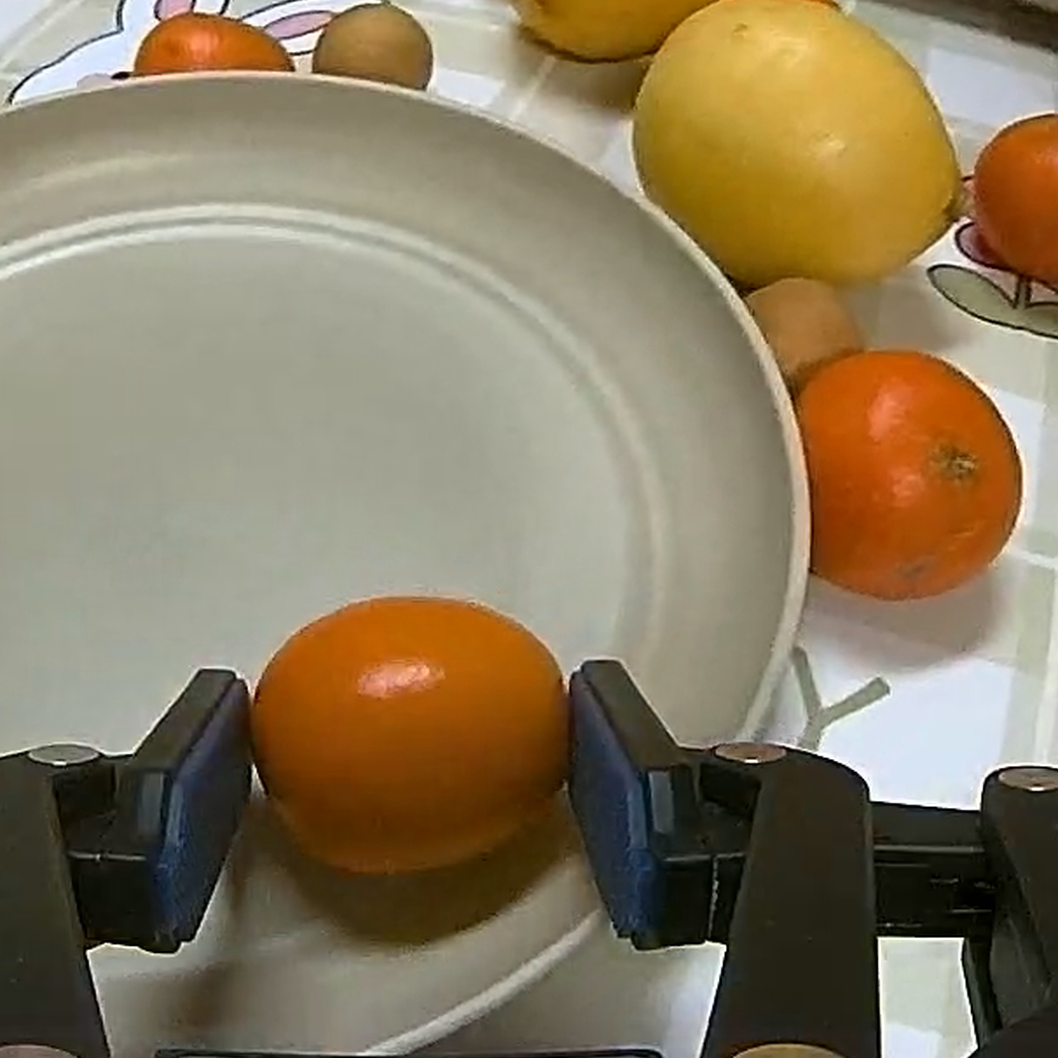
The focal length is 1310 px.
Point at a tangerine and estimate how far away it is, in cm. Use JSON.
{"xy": [404, 718], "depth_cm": 12.9}
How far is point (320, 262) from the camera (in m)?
0.246
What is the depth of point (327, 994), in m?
0.150
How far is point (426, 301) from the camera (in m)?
0.238
